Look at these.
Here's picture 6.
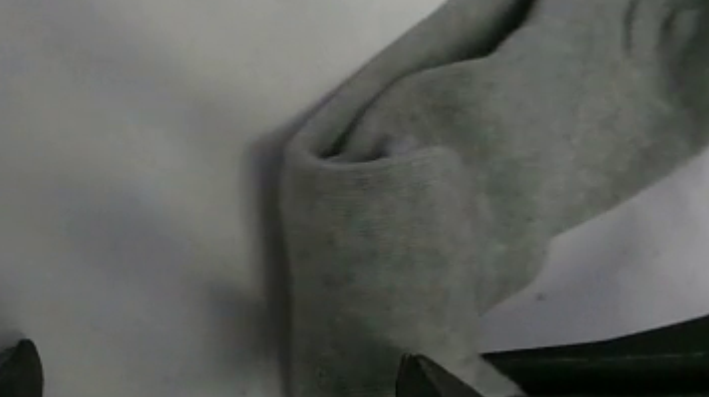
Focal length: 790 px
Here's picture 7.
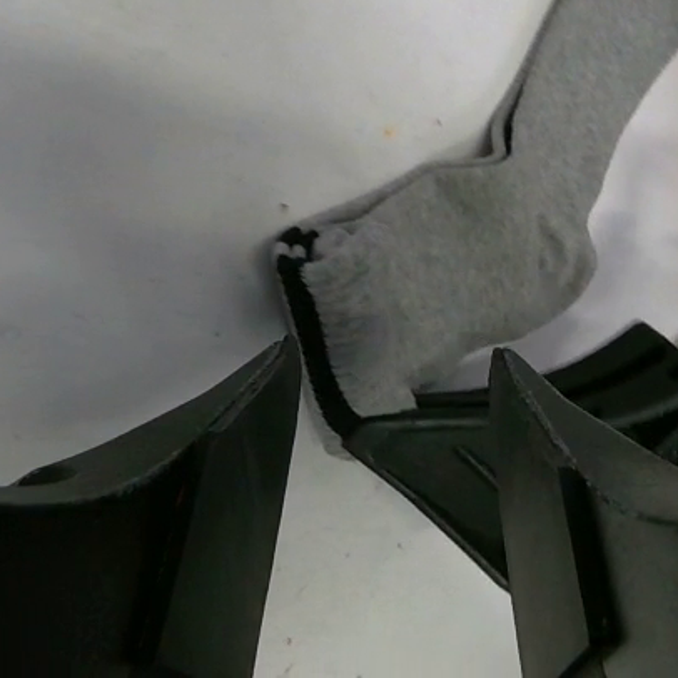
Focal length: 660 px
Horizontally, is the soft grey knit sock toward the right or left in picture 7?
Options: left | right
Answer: right
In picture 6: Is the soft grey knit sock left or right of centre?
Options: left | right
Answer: right
